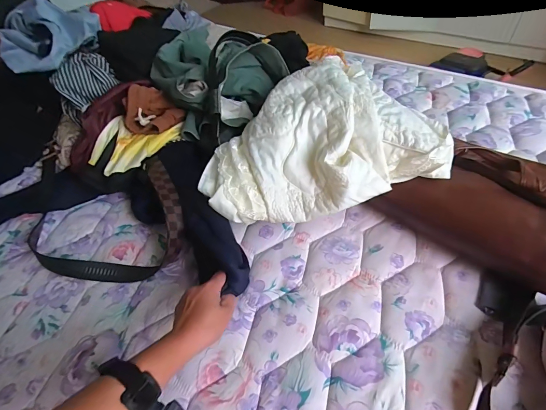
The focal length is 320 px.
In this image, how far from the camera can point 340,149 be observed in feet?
1.674

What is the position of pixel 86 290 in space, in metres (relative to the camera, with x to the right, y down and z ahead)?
(-0.324, 0.150, 0.554)

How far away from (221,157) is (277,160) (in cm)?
10.4

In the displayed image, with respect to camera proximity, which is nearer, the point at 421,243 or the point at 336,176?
the point at 336,176

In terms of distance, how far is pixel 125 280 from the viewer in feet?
1.851

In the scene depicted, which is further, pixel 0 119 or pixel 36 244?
pixel 0 119

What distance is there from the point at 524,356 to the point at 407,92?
0.666m

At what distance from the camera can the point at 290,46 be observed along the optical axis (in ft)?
3.050

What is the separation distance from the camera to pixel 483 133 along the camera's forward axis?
707 millimetres

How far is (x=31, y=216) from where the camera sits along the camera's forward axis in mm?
674

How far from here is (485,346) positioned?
43.9 centimetres

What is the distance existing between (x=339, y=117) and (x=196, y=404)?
0.472m

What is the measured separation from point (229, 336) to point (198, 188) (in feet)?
0.785

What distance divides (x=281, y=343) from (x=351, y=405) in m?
0.118

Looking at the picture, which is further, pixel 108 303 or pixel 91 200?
pixel 91 200

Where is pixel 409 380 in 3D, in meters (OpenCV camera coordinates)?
(0.180, 0.231, 0.419)

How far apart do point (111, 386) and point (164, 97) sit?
547 mm

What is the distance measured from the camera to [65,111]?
0.696m

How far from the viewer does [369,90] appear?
0.564m

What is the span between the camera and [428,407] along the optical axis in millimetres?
401

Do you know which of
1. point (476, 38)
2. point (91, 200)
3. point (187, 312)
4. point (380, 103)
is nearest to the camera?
point (187, 312)

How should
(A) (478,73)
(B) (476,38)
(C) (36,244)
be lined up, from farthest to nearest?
(B) (476,38), (A) (478,73), (C) (36,244)

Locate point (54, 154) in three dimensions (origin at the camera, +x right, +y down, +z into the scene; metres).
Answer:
(-0.537, -0.123, 0.780)
